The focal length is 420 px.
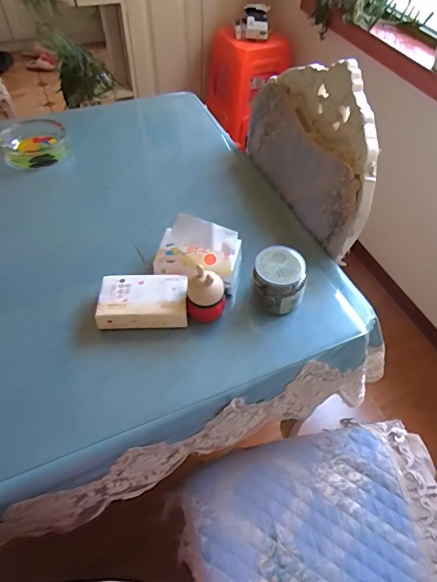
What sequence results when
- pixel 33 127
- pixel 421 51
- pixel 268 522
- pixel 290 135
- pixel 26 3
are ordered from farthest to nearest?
1. pixel 26 3
2. pixel 421 51
3. pixel 33 127
4. pixel 290 135
5. pixel 268 522

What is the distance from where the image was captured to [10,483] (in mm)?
632

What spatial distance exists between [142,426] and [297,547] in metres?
0.44

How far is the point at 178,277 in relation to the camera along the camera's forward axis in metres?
0.79

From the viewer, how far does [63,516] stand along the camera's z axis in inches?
30.51

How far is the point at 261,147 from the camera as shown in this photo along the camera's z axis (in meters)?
1.07

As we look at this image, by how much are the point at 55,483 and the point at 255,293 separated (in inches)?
17.15

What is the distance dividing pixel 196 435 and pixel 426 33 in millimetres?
1521

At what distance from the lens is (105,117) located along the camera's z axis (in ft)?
3.96

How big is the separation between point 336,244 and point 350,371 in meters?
0.27

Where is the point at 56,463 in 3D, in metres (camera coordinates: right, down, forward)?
(-0.235, 0.250, 0.647)

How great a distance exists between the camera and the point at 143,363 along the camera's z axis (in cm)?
78.1

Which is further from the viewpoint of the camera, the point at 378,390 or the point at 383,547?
the point at 378,390

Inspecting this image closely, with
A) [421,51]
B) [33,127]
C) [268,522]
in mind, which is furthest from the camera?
[421,51]

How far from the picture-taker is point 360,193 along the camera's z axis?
0.78 metres

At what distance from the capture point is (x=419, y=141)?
3.669 feet

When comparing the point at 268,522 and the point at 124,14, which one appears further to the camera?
the point at 124,14

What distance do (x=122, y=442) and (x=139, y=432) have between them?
28 millimetres

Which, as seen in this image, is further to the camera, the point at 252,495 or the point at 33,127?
the point at 33,127

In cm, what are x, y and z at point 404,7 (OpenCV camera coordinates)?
(66.6, -101.3, 139.1)

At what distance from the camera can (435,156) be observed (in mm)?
1151

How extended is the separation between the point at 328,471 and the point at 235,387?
1.232ft

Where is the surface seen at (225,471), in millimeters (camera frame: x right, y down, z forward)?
(20, 391, 937)
